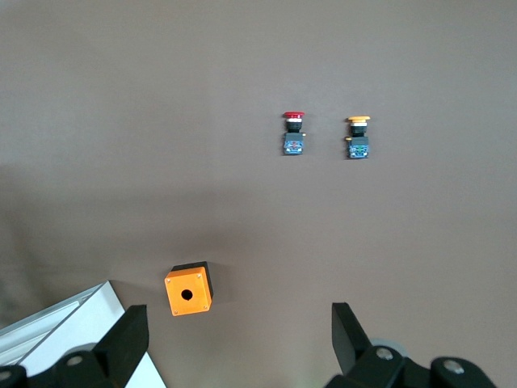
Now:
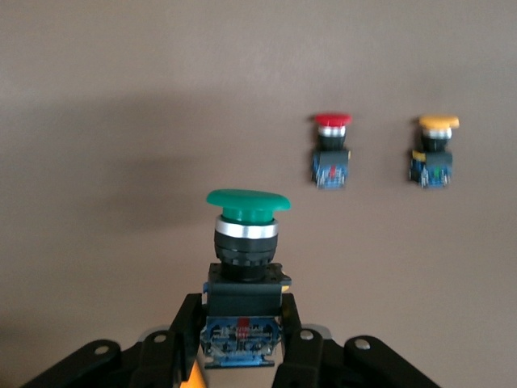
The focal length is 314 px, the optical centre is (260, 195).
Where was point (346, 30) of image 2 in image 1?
[303, 68]
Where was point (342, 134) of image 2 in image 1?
[299, 121]
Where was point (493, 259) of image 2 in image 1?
[414, 220]
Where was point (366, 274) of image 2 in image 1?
[322, 221]
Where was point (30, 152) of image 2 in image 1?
[131, 125]
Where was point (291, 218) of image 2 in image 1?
[271, 176]
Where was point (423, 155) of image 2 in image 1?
[350, 137]
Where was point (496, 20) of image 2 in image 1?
[390, 65]
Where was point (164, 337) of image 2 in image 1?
on the gripper
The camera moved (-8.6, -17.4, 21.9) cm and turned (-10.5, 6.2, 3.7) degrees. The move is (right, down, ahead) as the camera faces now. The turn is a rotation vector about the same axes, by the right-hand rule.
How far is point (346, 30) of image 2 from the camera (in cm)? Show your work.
Same point in image 1: (303, 68)
Lens distortion: small
Corrected for the turn = (303, 68) rotated by (10.5, -6.2, -3.7) degrees = (260, -6)
Disparity in x = 260 − 346 = -86 px
Pixels from centre = 260 − 260 = 0 px
Depth = (focal length × move right − pixels from centre × move ahead) ÷ disparity = (314 × (-8.6) − 0 × 21.9) ÷ (-86) = (-2700.4 − 0) ÷ (-86) = -2700.4 ÷ (-86) = 31.4 cm
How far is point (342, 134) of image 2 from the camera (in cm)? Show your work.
Same point in image 1: (299, 121)
Lens distortion: small
Corrected for the turn = (299, 121) rotated by (10.5, -6.2, -3.7) degrees = (259, 56)
Disparity in x = 259 − 342 = -83 px
Pixels from centre = 259 − 260 = -1 px
Depth = (focal length × move right − pixels from centre × move ahead) ÷ disparity = (314 × (-8.6) − (-1) × 21.9) ÷ (-83) = (-2700.4 − (-21.9)) ÷ (-83) = -2678.5 ÷ (-83) = 32.3 cm
